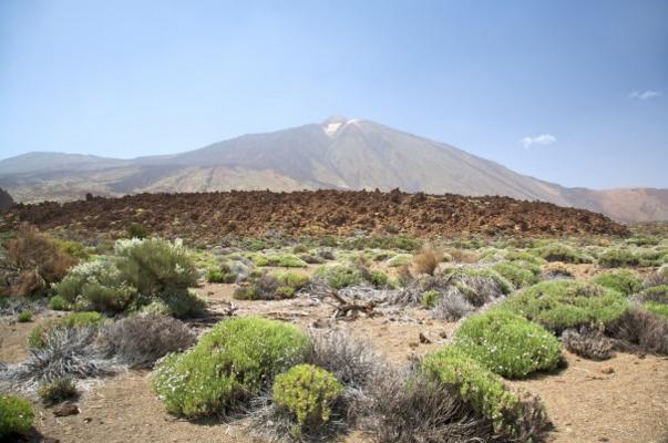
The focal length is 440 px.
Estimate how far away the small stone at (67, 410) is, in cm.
368.6
